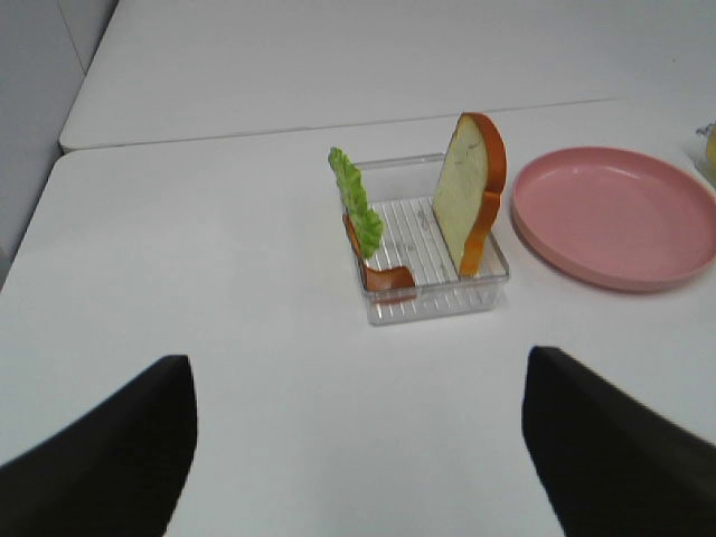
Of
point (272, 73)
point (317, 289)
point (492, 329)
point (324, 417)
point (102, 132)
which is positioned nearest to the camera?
point (324, 417)

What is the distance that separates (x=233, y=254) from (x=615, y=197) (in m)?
0.427

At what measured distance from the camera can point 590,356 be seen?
0.481m

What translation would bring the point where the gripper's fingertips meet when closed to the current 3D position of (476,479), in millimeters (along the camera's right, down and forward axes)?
(87, 139, 283)

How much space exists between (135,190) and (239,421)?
33.7 cm

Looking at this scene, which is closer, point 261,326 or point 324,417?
point 324,417

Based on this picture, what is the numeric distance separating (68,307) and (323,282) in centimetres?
24.0

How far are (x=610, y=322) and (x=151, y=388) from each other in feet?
1.606

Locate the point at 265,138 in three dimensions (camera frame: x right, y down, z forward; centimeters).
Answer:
(-11.9, -14.0, 73.1)

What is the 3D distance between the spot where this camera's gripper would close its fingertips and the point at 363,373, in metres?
0.358

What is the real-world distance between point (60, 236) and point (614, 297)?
0.567 m

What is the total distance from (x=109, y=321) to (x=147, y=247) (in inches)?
3.86

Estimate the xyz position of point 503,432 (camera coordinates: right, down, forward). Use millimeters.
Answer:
(115, 146, 430)

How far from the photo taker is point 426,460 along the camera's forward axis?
1.359 ft

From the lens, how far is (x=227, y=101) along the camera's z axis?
79.8cm

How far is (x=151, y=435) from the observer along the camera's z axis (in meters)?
0.097

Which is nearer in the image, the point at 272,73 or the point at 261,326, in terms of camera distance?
the point at 261,326

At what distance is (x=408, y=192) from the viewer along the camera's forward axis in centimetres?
63.4

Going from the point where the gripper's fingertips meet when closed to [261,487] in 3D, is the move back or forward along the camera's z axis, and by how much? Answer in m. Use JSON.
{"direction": "forward", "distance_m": 0.280}

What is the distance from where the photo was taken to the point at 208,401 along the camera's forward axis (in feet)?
1.479

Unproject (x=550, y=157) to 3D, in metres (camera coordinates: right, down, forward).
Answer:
(0.227, -0.101, 0.647)

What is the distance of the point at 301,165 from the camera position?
0.687 meters

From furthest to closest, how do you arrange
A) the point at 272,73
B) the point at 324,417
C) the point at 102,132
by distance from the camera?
the point at 272,73 > the point at 102,132 > the point at 324,417

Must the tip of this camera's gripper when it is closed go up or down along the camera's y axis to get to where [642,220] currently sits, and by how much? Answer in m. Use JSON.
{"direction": "up", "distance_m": 0.056}

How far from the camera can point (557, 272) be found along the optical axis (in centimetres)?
55.2

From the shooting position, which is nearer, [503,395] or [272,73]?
[503,395]

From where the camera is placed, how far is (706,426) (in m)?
0.433
